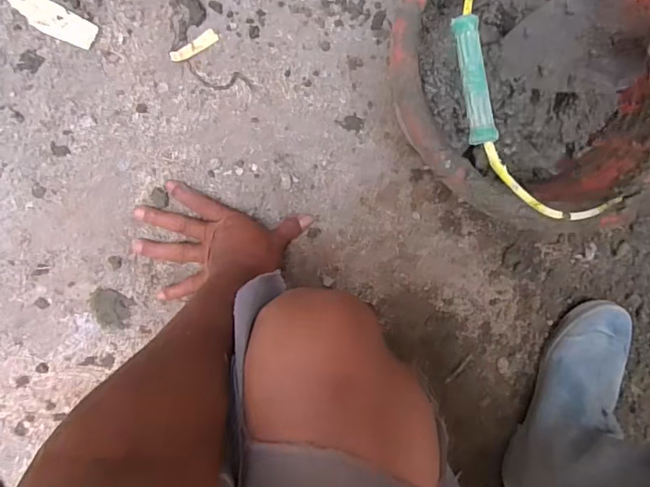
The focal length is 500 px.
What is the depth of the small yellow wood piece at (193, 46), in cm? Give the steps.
Edges: (171, 61), (217, 33)
Physical span ~ 6.0 cm
Span in pixels = sqrt((217 - 171)**2 + (61 - 33)**2) = 54 px
Distance = focal length * physical span / span in pixels = 500 * 6.0 / 54 = 55.6 cm
